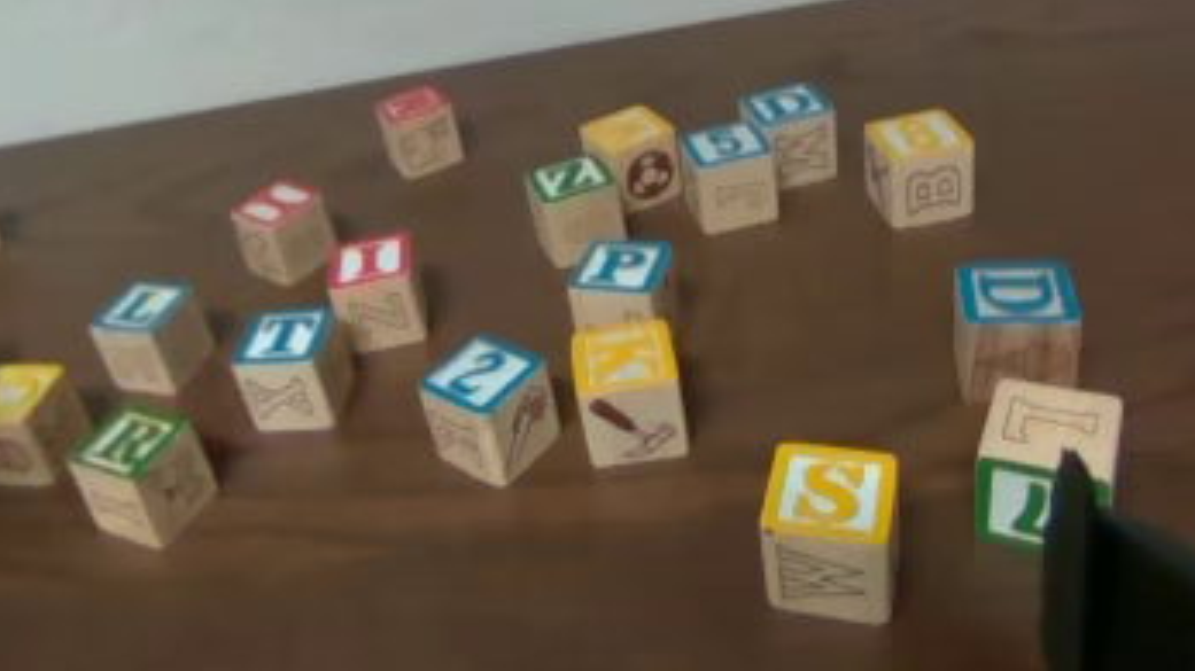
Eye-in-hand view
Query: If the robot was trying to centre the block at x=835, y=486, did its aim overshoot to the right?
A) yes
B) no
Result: B
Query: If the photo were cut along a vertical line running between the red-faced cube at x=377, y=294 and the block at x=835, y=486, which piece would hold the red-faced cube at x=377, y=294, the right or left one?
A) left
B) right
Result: A
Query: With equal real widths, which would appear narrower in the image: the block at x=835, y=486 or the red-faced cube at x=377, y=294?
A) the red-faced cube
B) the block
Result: A
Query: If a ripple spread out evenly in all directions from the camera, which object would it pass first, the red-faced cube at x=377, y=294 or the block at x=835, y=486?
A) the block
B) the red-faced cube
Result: A
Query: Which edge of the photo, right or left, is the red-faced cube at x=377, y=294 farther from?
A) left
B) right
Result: B
